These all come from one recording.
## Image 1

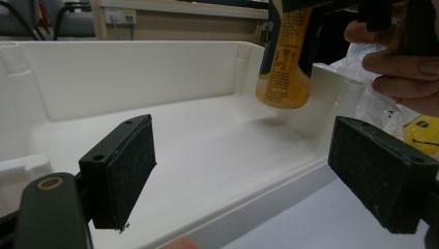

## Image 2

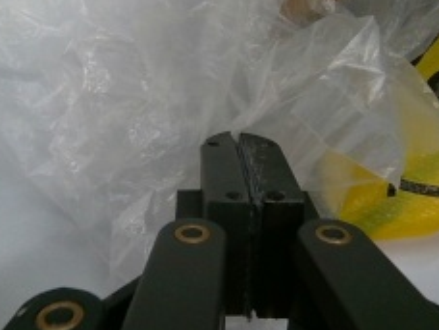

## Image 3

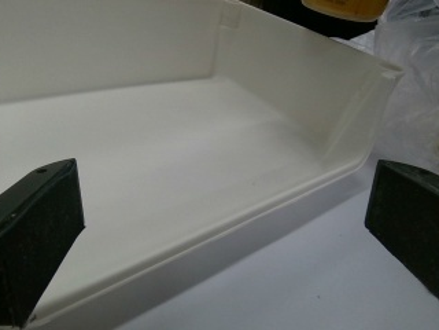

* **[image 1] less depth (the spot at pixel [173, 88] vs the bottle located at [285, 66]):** the bottle located at [285, 66]
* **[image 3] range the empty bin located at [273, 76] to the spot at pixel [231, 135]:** 3.3 inches
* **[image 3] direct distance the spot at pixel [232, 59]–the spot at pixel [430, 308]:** 10.6 inches
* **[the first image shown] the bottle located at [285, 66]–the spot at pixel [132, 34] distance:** 55.2 inches
